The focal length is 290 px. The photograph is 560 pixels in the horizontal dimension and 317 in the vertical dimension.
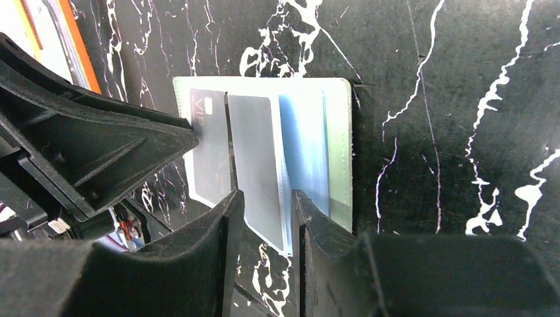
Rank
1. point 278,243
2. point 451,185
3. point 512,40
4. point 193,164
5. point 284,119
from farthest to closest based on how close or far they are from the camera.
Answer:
point 193,164
point 278,243
point 284,119
point 451,185
point 512,40

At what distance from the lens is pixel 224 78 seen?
0.190 meters

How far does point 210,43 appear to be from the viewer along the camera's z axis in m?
0.191

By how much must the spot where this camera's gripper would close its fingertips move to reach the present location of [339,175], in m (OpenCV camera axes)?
(0.039, -0.010, 0.001)

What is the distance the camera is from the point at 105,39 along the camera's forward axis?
11.61 inches

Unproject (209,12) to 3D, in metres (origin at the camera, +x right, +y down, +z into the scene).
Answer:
(-0.045, -0.095, 0.182)

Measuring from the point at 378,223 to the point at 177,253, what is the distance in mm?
113

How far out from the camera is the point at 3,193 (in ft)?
0.456

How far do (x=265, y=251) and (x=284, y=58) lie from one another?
147 mm

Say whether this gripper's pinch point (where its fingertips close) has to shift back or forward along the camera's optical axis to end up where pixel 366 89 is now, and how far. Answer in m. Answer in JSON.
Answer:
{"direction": "back", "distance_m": 0.018}

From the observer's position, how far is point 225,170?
198mm

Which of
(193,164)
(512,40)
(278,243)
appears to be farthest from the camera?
(193,164)

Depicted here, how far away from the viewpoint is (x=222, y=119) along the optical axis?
0.185m

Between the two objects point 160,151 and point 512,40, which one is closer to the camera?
point 512,40

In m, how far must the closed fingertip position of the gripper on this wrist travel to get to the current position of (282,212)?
0.026

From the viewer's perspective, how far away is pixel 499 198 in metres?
0.110

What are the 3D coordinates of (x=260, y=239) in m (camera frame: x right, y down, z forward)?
(-0.016, 0.061, 0.226)

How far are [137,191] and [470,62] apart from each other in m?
0.388

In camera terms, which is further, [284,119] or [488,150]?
[284,119]

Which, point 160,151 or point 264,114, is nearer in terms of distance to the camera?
point 264,114

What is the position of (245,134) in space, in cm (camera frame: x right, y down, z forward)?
(-2.1, -1.6, 17.3)

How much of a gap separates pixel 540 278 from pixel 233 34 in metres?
0.179

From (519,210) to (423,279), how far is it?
0.107 meters

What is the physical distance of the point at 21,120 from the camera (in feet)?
0.452

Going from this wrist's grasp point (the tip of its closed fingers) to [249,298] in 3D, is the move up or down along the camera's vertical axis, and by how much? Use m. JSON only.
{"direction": "down", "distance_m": 0.113}

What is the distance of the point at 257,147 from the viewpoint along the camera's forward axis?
0.168 meters

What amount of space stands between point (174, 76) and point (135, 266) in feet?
0.710
